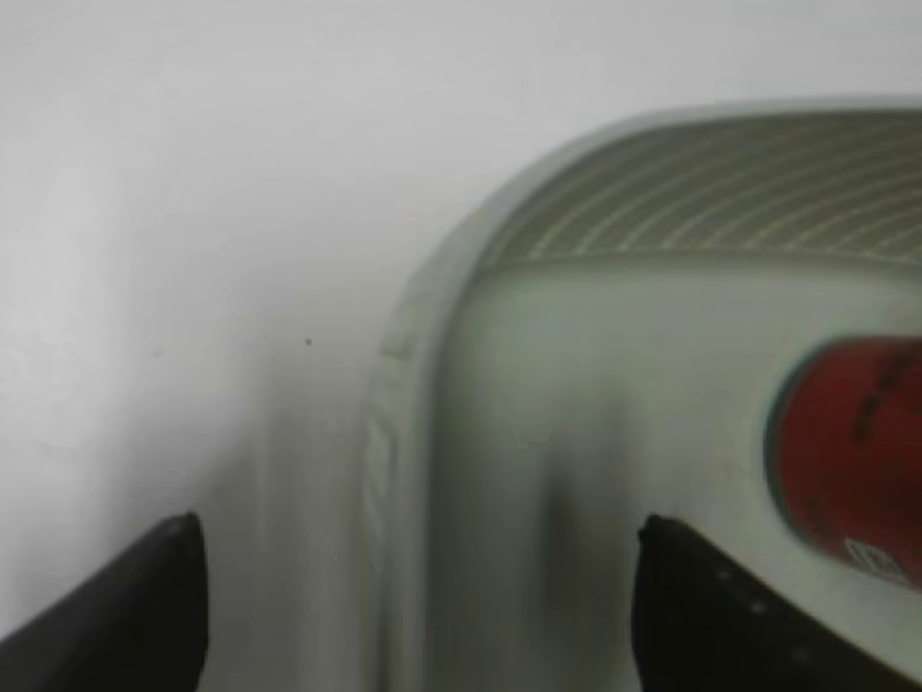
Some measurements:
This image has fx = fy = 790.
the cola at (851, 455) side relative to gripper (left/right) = right
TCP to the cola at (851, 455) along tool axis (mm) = 53
